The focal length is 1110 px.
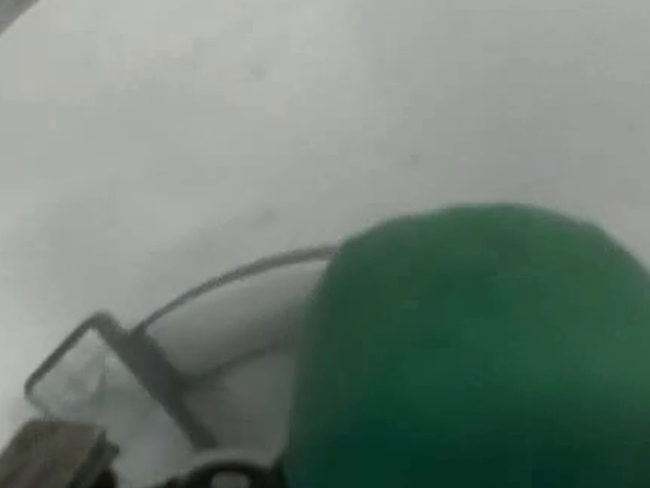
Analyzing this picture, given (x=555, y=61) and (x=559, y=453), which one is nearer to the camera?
(x=559, y=453)

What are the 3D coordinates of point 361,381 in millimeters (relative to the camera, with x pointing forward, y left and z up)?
(134, -4, -17)

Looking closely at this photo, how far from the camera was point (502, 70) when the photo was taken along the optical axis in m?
0.197

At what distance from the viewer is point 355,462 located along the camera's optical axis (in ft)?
0.412

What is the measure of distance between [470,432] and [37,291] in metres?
0.112

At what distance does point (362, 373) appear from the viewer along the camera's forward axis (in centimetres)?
13.4

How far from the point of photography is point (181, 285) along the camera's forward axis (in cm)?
20.8

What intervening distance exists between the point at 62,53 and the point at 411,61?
64 millimetres

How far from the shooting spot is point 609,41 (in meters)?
0.194

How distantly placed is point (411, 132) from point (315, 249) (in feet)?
0.088

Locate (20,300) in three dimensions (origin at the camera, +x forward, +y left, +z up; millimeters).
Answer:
(211, 59, -11)

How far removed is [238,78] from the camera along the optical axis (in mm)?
202

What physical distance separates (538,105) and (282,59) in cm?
4.5

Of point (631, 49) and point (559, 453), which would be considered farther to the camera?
point (631, 49)

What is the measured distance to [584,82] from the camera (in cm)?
19.6

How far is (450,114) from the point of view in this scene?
19.9cm

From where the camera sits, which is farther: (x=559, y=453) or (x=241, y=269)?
(x=241, y=269)

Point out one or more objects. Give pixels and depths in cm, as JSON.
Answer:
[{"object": "plush", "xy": [514, 373], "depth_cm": 13.0}]
